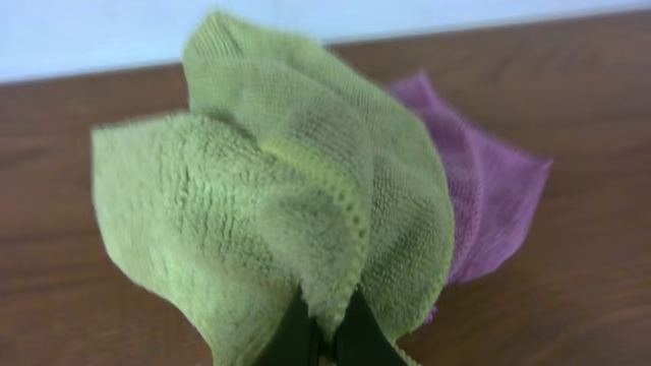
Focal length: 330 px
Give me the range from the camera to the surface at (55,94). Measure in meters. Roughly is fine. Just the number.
0.23
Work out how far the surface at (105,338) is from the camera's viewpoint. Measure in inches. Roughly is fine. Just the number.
6
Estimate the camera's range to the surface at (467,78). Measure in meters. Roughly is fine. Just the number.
0.25
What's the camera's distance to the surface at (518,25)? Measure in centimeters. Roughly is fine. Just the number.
28
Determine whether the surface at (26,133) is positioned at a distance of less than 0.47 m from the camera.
yes
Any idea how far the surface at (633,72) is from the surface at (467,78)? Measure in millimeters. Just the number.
133
